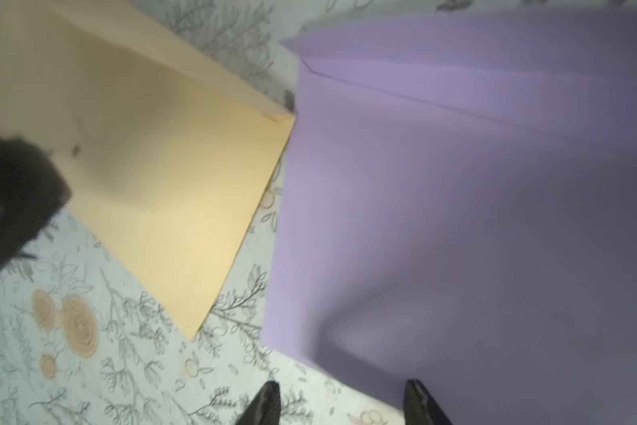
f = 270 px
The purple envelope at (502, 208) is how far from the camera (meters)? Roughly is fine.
0.08 m
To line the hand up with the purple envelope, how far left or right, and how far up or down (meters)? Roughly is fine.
right: 0.05 m, then up: 0.06 m
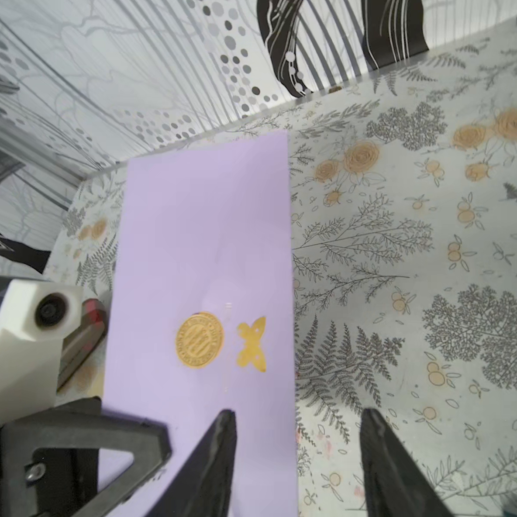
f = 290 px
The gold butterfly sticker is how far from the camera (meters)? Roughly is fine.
0.15 m
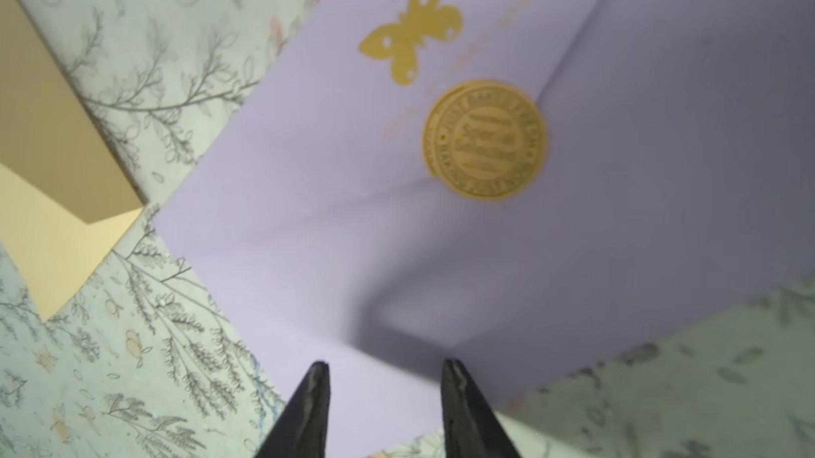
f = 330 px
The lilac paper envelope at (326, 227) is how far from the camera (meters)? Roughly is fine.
0.10 m
